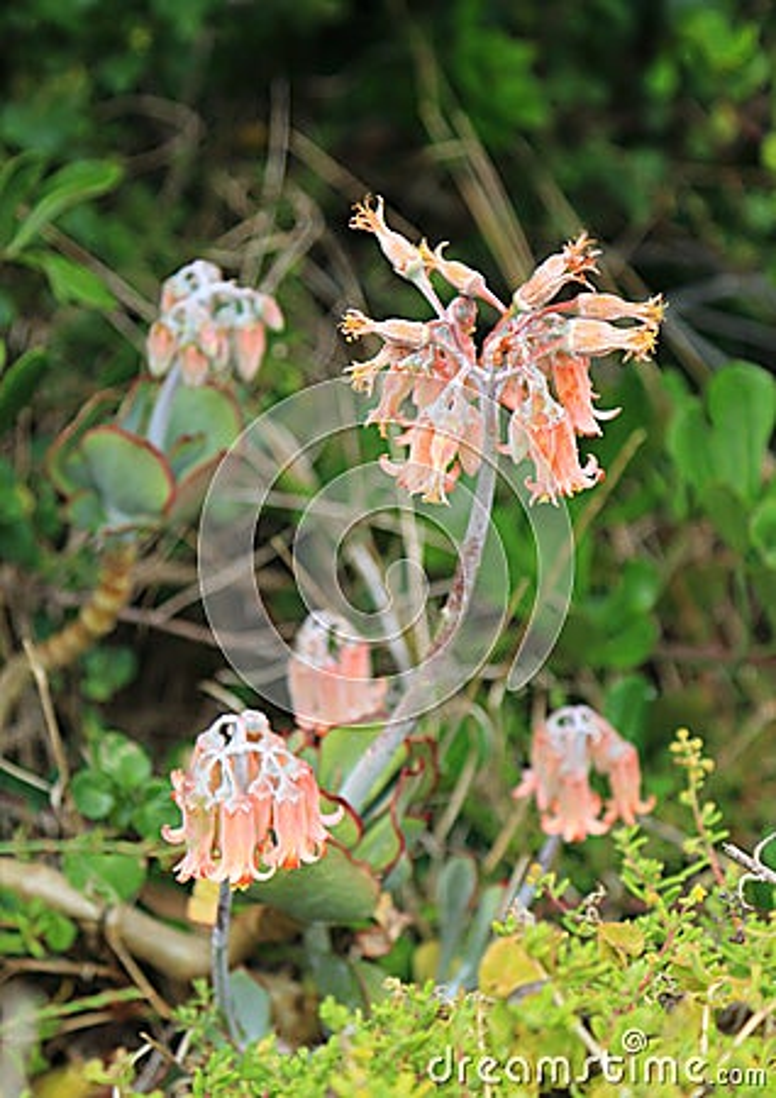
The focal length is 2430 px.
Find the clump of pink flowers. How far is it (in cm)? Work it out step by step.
Pixel: (494, 364)
Edges: (352, 364), (647, 357)
Apparent span = √((647 − 352)² + (364 − 357)²) = 295 px
Real span ≈ 11.0 cm
Depth = focal length × real span / apparent span = 2430 × 11.0 / 295 = 90.6 cm
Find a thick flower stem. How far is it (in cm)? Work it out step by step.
Pixel: (442, 635)
Edges: (359, 811), (496, 406)
Apparent span = √((496 − 359)² + (811 − 406)²) = 428 px
Real span ≈ 17.2 cm
Depth = focal length × real span / apparent span = 2430 × 17.2 / 428 = 97.7 cm
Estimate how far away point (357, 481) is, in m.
1.29
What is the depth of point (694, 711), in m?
1.26
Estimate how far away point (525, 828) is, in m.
1.17
